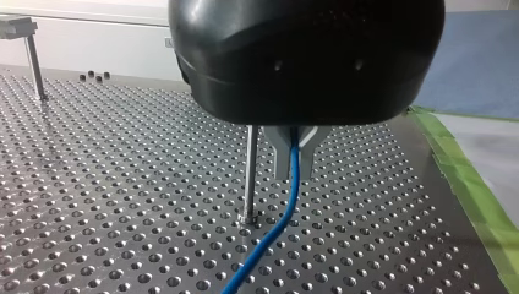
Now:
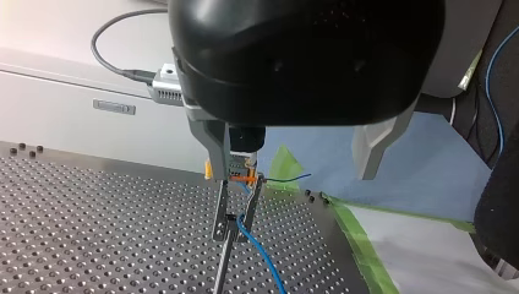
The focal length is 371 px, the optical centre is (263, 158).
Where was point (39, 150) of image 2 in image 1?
[106, 75]
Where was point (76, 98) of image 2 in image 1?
[149, 38]
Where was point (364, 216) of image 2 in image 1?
[453, 121]
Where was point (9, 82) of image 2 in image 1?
[89, 30]
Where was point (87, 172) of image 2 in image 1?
[147, 90]
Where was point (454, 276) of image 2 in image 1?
out of view
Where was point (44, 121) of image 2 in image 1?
[124, 65]
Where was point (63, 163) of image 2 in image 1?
[125, 85]
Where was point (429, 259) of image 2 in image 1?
out of view
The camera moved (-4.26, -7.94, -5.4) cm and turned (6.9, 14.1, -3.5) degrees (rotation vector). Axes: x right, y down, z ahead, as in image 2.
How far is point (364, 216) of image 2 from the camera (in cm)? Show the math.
Match in image 1: (453, 121)
Lens distortion: small
Corrected for the turn = (453, 121) rotated by (-6.9, -14.1, 3.5) degrees = (349, 175)
Disparity in y = 175 − 216 = -41 px
Pixels from centre = 175 − 158 = 17 px
Depth = (focal length × move down − pixels from centre × move ahead) / disparity = (371 × (-7.94) − 17 × (-5.4)) / (-41) = (-2945.74 − (-91.8)) / (-41) = -2853.94 / (-41) = 69.6 cm
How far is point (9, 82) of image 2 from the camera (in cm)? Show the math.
Match in image 1: (89, 30)
Lens distortion: small
Corrected for the turn = (89, 30) rotated by (-6.9, -14.1, 3.5) degrees = (-21, 48)
Disparity in y = 48 − 82 = -34 px
Pixels from centre = 48 − 158 = -110 px
Depth = (focal length × move down − pixels from centre × move ahead) / disparity = (371 × (-7.94) − (-110) × (-5.4)) / (-34) = (-2945.74 − 594) / (-34) = -3539.74 / (-34) = 104.1 cm
